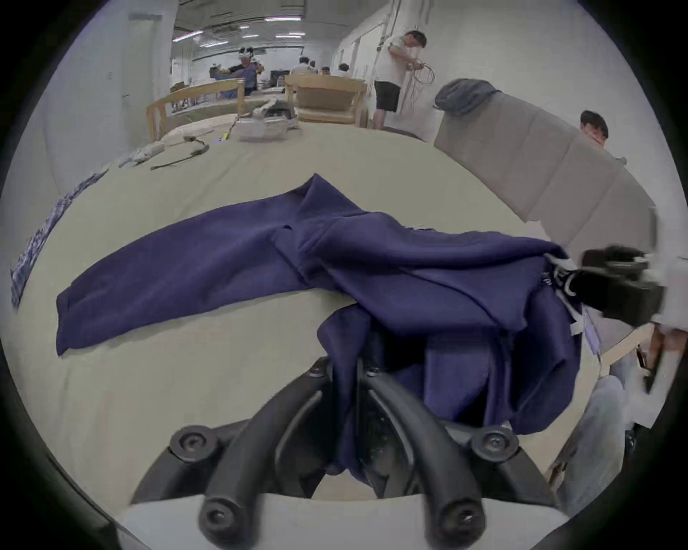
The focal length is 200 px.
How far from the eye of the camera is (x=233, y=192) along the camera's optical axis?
0.899ft

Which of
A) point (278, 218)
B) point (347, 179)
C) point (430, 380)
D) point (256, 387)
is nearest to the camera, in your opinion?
point (430, 380)

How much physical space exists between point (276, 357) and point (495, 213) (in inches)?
22.11

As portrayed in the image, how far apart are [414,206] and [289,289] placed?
10.24 inches

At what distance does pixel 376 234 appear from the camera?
0.143m

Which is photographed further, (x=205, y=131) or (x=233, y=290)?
(x=205, y=131)

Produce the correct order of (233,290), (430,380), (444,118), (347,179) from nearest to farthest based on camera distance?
1. (430,380)
2. (233,290)
3. (347,179)
4. (444,118)

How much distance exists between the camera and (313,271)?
0.174 meters

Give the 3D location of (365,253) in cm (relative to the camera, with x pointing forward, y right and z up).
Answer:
(14.5, 1.5, 1.6)

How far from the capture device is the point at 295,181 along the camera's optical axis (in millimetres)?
317

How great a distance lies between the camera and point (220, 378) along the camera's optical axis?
0.414ft

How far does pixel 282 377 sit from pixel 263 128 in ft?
1.898

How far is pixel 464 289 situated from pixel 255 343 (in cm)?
16.3

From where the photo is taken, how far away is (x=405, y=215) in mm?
304

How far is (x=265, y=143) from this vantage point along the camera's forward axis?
0.443 m

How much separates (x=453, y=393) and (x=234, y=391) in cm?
15.1

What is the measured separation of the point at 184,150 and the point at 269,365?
0.659 metres

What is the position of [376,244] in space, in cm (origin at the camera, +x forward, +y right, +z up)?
(14.1, 2.2, 2.2)

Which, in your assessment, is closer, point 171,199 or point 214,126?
point 171,199

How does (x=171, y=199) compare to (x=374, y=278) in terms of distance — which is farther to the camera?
(x=171, y=199)

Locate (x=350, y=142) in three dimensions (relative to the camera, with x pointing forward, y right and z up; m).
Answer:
(0.525, 0.018, 0.397)

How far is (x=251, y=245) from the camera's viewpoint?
7.14 inches

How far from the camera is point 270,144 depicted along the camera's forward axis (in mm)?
437
